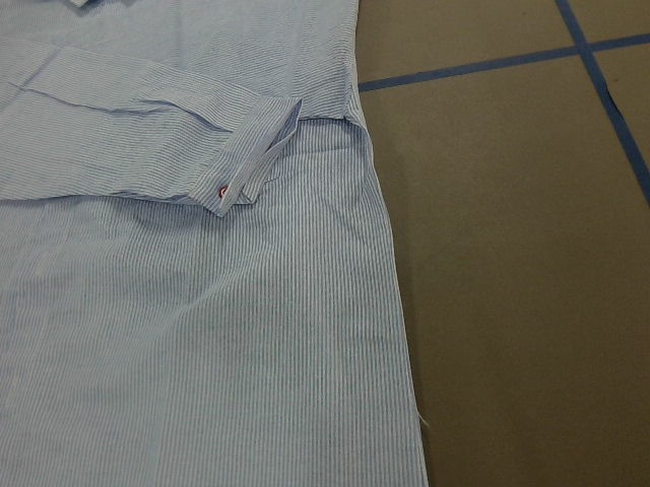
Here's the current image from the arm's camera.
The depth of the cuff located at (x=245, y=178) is 14.0 inches.
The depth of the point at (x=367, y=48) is 16.2 inches.
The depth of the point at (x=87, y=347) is 12.7 inches.
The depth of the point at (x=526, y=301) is 11.6 inches.
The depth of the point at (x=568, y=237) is 12.2 inches.
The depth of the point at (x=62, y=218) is 14.8 inches.
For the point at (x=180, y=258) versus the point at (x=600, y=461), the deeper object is the point at (x=180, y=258).
